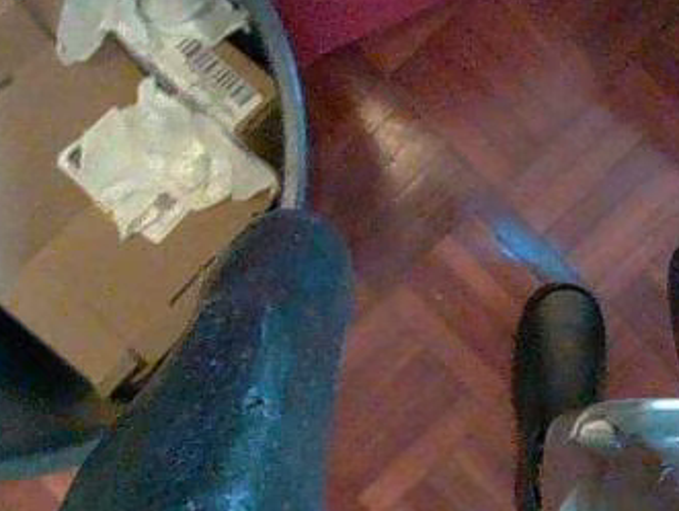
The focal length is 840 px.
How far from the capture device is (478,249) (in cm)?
64.6

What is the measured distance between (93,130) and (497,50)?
12.12 inches

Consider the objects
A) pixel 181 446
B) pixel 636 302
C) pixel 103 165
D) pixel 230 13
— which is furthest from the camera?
pixel 636 302

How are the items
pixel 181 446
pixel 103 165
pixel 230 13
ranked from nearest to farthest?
1. pixel 181 446
2. pixel 230 13
3. pixel 103 165

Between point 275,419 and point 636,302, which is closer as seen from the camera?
point 275,419

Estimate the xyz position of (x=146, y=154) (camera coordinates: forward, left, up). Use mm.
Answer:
(519, 116, 62)

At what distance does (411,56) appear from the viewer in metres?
0.646

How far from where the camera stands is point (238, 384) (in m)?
0.068

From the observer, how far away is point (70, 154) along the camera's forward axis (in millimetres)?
514

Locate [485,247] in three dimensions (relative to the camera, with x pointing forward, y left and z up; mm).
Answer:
(645, -115, 7)

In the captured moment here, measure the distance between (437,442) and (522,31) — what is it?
0.331 metres

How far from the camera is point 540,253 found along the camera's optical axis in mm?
640

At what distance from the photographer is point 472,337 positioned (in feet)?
2.129

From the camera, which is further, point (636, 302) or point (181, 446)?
point (636, 302)

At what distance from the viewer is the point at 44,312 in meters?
0.520

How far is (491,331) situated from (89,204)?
31.0 centimetres

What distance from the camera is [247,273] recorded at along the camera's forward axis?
3.31 inches

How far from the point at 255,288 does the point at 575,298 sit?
57.8 centimetres

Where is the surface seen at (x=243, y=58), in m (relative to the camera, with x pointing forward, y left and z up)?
(0.473, 0.054, 0.111)

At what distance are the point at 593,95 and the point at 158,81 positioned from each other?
0.332 metres

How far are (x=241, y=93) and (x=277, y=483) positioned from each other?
427 millimetres

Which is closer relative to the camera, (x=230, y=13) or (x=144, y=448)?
(x=144, y=448)

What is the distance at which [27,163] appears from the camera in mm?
519
